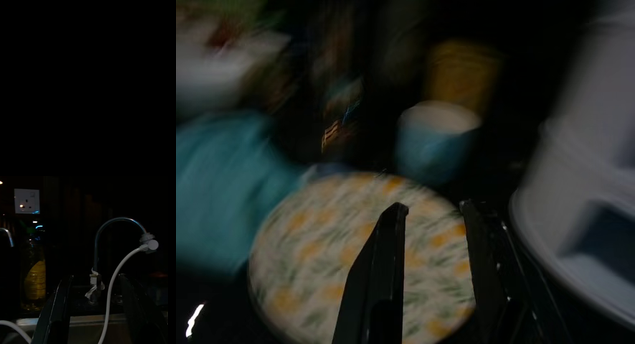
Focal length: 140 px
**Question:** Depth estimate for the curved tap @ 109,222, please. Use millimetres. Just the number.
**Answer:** 429

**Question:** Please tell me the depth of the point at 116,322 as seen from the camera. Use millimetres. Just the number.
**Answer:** 428

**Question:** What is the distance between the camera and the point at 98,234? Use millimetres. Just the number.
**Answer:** 446

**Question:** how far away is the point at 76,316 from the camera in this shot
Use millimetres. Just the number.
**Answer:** 427

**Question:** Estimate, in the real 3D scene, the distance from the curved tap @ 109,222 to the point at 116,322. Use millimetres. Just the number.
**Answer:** 307

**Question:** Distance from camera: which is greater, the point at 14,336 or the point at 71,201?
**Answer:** point at 71,201

